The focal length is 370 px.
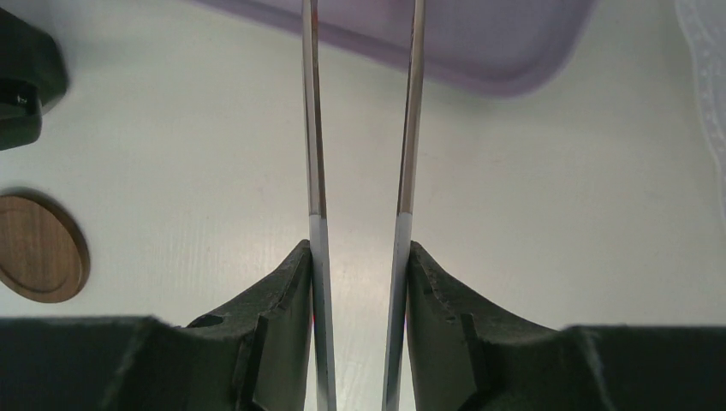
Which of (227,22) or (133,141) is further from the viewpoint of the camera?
(133,141)

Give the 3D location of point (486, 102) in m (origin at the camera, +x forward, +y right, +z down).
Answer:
(0.199, 0.065, -0.056)

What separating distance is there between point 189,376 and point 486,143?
7.60 inches

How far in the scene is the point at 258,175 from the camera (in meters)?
0.234

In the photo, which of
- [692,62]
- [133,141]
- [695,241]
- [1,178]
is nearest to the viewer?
[692,62]

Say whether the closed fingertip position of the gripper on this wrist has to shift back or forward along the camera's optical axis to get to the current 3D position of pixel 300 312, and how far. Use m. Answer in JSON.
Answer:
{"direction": "back", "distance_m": 0.054}

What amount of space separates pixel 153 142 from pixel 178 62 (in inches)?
2.17

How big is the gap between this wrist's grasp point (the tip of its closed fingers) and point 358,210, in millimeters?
82

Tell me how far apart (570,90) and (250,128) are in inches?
7.12

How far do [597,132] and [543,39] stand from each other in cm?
5.7

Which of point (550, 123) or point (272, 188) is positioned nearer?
point (550, 123)

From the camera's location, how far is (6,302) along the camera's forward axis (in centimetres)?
30.4

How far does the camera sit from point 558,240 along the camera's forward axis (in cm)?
21.5

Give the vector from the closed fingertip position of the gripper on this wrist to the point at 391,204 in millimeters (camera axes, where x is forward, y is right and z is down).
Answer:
(75, 17, -18)

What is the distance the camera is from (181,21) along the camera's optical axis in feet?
0.698

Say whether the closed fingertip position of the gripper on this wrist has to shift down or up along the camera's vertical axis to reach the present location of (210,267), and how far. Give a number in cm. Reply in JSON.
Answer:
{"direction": "down", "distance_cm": 2.7}

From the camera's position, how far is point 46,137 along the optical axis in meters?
0.251

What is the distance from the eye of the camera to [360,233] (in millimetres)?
234

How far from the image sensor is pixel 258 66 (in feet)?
0.699

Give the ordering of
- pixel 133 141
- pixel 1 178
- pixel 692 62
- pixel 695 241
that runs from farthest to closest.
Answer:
pixel 1 178, pixel 133 141, pixel 695 241, pixel 692 62

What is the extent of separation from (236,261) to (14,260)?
0.184m

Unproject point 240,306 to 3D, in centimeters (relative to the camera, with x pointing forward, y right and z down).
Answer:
(8.1, -2.8, 2.2)

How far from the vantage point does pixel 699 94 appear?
0.594 feet

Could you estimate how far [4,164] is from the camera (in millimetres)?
263

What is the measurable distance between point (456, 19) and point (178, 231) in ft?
0.726

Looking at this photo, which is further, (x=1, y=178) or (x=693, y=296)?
(x=1, y=178)

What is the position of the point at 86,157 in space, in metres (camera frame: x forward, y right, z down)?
(0.250, -0.192, -0.033)
